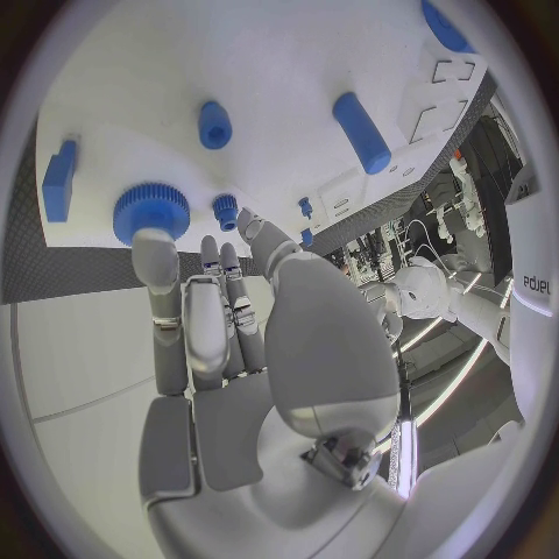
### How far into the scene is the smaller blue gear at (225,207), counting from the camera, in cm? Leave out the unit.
12.2

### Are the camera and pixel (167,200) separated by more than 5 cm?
Yes.

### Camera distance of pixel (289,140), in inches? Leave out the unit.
3.5

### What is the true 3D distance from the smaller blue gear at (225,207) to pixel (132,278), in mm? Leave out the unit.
175

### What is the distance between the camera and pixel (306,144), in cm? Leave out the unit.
9.8

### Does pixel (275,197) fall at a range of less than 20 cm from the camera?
Yes.

